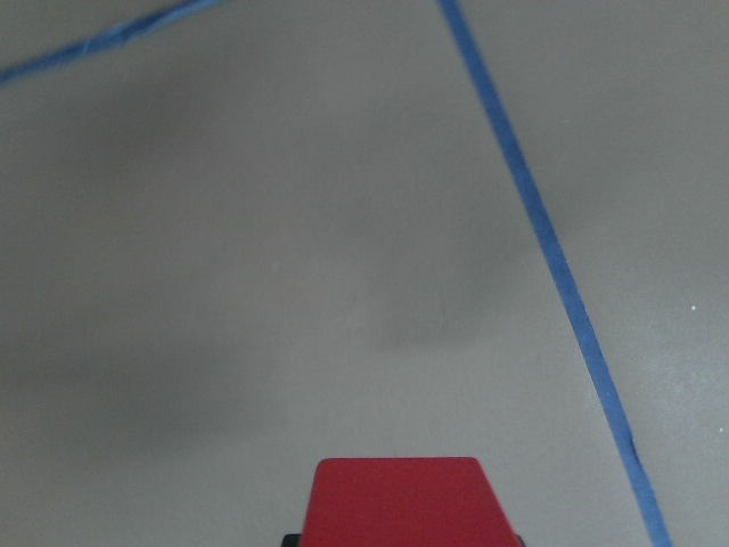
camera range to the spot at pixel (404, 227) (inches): 10.9
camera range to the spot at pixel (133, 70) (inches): 10.6
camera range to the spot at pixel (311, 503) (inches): 5.5
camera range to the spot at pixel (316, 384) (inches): 10.8
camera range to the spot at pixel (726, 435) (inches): 11.2
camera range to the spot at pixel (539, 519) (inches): 11.0
